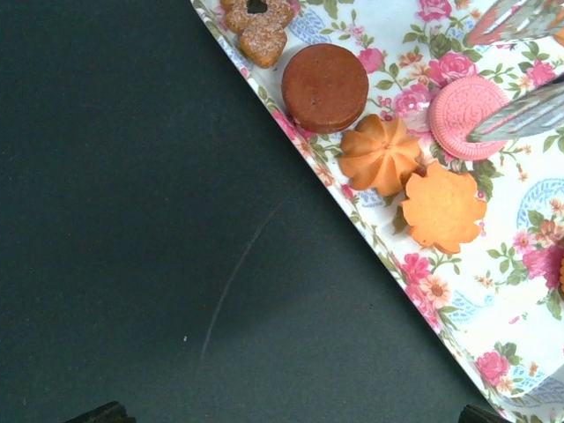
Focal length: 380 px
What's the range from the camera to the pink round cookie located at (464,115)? Approximately 20.0cm
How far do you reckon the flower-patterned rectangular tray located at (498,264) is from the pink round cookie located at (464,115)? Approximately 8.1cm
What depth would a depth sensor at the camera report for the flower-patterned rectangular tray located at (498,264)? Approximately 19.9cm
